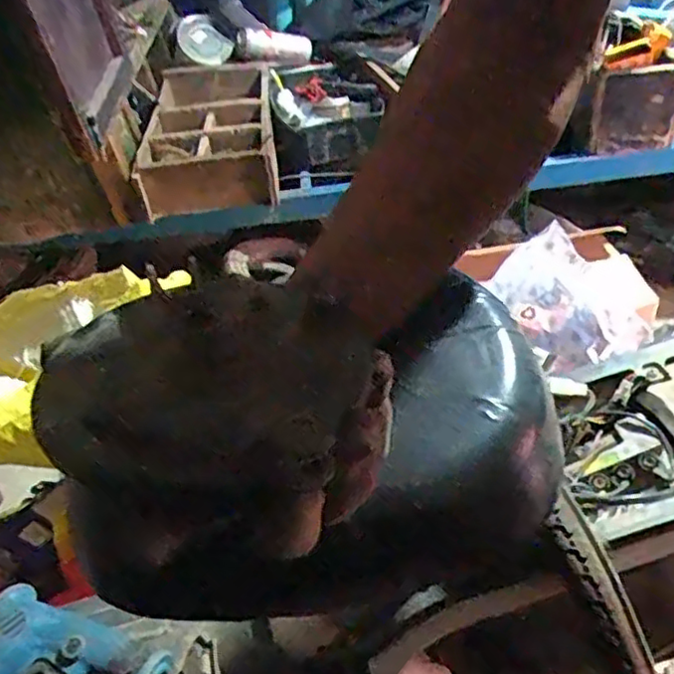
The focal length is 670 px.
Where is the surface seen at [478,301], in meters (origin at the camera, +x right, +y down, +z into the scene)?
(0.083, -0.021, 0.392)

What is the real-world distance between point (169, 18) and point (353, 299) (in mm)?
1825

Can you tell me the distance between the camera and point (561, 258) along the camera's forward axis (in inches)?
42.42

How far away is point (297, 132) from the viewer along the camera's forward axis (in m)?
1.30

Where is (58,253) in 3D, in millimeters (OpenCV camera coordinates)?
(-513, -153, 1237)

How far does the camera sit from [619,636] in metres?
0.40

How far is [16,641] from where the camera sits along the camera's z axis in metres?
0.57

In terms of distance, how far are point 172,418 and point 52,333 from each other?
0.57 meters

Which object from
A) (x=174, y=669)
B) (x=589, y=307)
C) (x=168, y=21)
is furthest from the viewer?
(x=168, y=21)

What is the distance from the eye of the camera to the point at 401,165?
1.262 feet

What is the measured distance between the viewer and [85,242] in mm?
1313

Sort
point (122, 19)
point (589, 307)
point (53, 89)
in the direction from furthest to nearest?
point (122, 19) → point (589, 307) → point (53, 89)

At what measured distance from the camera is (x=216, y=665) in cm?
58.2

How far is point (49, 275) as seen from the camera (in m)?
1.28

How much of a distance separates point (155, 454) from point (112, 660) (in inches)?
12.38

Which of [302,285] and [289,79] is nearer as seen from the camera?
[302,285]

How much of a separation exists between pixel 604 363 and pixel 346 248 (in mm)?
867

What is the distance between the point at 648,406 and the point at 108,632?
50.0cm

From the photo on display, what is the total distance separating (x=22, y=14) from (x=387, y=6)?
4.074ft

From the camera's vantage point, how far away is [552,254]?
42.45 inches

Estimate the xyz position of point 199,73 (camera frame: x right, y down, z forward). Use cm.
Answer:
(-30.6, -58.6, 149.2)

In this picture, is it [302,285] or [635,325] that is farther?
[635,325]
